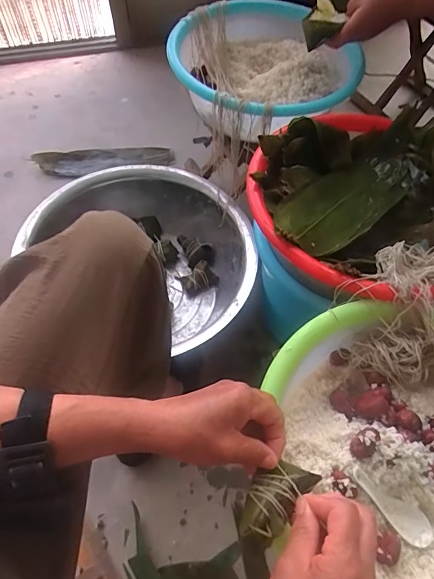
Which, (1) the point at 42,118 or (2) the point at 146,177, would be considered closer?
(2) the point at 146,177

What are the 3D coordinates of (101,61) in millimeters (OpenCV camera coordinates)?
(-398, -787, 1444)

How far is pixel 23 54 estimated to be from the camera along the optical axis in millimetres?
1540

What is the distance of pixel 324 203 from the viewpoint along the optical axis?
2.078 ft

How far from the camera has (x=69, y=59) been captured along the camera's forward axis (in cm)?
146.9

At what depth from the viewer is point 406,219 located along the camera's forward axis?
2.208ft

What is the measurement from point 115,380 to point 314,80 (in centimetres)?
73.7

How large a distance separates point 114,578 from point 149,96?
1.36 m

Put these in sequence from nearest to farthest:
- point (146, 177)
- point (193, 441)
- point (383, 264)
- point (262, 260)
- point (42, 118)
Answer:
point (193, 441) < point (383, 264) < point (262, 260) < point (146, 177) < point (42, 118)

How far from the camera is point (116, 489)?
2.402ft

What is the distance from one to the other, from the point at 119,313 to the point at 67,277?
57 mm

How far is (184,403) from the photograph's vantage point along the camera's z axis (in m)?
0.34

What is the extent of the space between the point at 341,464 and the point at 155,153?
99.7 cm

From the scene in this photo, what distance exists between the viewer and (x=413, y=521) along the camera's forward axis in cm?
45.5

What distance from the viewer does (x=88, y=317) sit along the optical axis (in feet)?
1.21

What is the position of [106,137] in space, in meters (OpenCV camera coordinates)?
(-0.366, -0.506, 1.386)

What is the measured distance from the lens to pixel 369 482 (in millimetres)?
446

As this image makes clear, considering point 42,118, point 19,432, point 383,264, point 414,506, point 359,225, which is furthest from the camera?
point 42,118

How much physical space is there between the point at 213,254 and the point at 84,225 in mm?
584

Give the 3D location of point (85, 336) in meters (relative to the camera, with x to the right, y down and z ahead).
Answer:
(-0.116, 0.041, 0.368)

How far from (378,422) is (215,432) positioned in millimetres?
254

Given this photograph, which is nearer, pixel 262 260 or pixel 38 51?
pixel 262 260
